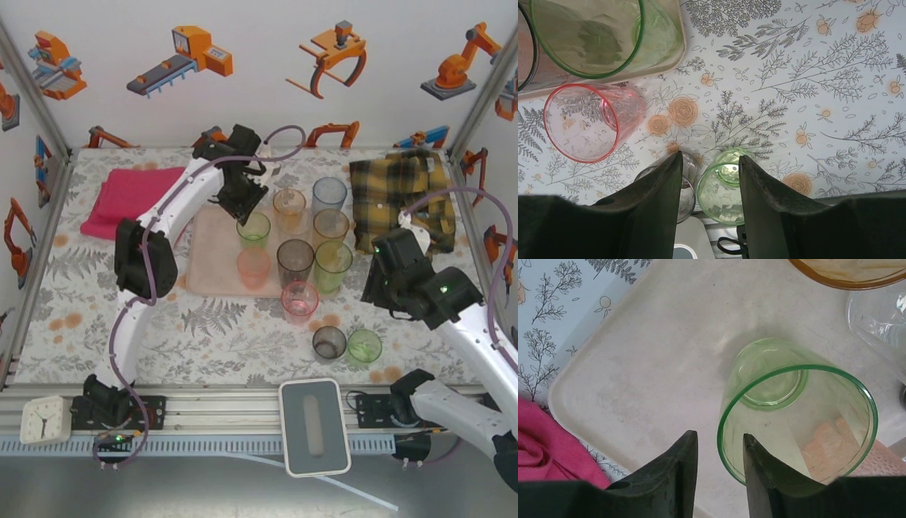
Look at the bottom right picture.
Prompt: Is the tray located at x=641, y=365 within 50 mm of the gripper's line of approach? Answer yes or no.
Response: no

